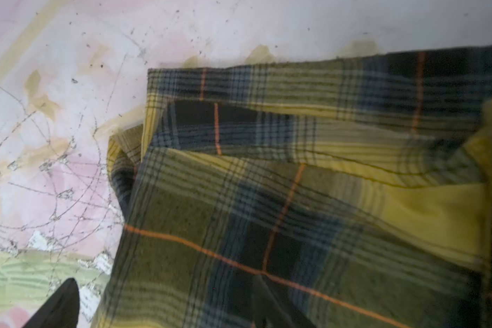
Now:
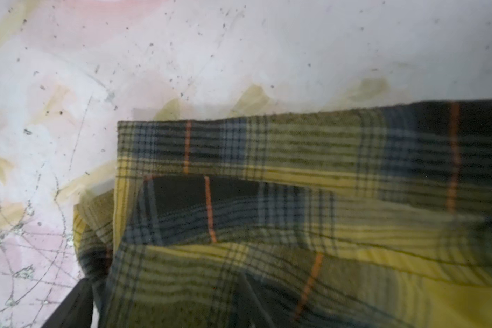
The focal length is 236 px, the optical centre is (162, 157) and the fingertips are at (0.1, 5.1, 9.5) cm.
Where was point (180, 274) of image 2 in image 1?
[191, 174]
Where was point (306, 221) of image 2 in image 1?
[293, 141]
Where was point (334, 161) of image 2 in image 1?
[319, 96]
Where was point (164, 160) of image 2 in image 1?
[183, 97]
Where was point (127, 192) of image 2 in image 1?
[154, 117]
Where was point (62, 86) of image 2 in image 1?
[103, 45]
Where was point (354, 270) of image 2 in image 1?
[329, 176]
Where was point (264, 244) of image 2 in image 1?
[259, 160]
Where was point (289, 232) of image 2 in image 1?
[280, 151]
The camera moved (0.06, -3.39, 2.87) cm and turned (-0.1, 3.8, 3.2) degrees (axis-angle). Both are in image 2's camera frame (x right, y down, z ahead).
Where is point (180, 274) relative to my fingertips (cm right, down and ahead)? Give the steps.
In image 1: (191, 174)
Lens distortion: small
With the camera's turn undone = (191, 174) rotated by (0.1, -3.8, -3.2) degrees = (176, 172)
Disparity in y = 172 - 274 = -102 px
Pixels from centre = 172 - 157 = 15 px
Depth = (focal length * move down - pixels from centre * move ahead) / disparity = (236 * (-3.39) - 15 * 2.87) / (-102) = (-800.04 - 43.05) / (-102) = -843.09 / (-102) = 8.3 cm
Right of the camera ≈ 0.6 cm
Down from the camera ≈ 3.8 cm
Offset = (right, down, depth) - fingertips = (0.6, 3.8, 8.3) - (0.1, 5.1, 9.5) = (0.5, -1.3, -1.2) cm
Would the fingertips close on that exact spot? maybe
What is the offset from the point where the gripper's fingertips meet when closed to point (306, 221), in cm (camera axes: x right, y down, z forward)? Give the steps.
In image 1: (293, 141)
Lens distortion: small
With the camera's turn undone = (293, 141) rotated by (0.1, -3.8, -3.2) degrees = (272, 135)
Disparity in y = 135 - 221 = -86 px
Pixels from centre = 135 - 157 = -22 px
Depth = (focal length * move down - pixels from centre * move ahead) / disparity = (236 * (-3.39) - (-22) * 2.87) / (-86) = (-800.04 - (-63.14)) / (-86) = -736.9 / (-86) = 8.6 cm
Right of the camera = (x - centre x) * depth / focal length = (306 - 162) * 8.6 / 236 = 5.2 cm
Down from the camera = (y - centre y) * depth / focal length = (221 - 157) * 8.6 / 236 = 2.3 cm
Offset = (right, down, depth) - fingertips = (5.2, 2.3, 8.6) - (0.1, 5.1, 9.5) = (5.1, -2.8, -0.9) cm
Would the fingertips close on that exact spot? no
